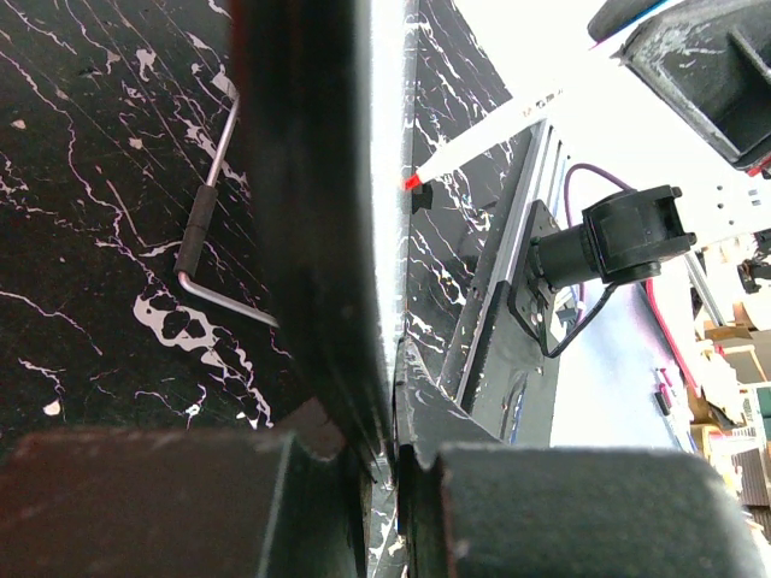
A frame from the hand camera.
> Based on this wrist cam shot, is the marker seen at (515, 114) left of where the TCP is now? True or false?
False
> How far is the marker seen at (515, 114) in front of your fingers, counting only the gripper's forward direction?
Roughly 6.6 centimetres.
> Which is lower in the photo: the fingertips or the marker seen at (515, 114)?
The fingertips.
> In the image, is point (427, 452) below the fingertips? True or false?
True.
